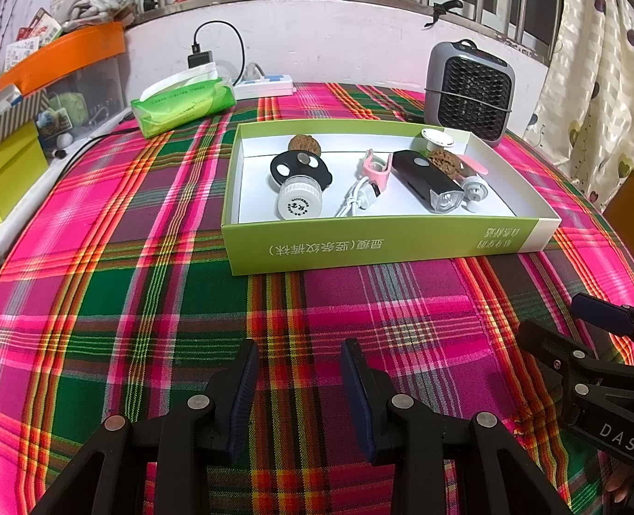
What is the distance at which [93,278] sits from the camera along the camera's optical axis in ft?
0.48

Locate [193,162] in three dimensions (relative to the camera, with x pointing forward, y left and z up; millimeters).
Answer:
(245, 117, 93)

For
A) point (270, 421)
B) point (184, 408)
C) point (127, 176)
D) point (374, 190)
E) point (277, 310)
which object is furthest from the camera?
point (127, 176)

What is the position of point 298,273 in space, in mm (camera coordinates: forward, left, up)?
(157, 10, -9)

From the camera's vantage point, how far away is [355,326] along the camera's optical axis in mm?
136

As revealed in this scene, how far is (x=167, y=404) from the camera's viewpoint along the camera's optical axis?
0.334 feet

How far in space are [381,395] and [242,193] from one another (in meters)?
0.17

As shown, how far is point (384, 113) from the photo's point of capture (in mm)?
369

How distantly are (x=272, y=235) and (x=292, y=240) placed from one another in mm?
11

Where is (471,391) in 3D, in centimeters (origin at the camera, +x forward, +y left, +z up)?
(11.2, -7.6, -6.3)

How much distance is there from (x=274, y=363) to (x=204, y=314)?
0.151ft

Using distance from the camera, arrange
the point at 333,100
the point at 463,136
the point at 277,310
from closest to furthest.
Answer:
1. the point at 277,310
2. the point at 463,136
3. the point at 333,100

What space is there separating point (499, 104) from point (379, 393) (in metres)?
0.36

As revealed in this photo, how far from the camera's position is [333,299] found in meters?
0.15

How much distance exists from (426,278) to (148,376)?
0.16m

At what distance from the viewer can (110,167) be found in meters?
0.25

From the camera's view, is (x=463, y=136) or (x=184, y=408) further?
(x=463, y=136)

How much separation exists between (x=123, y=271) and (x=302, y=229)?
0.12 metres

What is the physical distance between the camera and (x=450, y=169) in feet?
0.72

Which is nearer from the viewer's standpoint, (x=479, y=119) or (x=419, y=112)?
(x=479, y=119)

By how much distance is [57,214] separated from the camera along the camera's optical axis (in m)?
0.20

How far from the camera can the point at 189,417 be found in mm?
63

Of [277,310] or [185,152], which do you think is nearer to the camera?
[277,310]
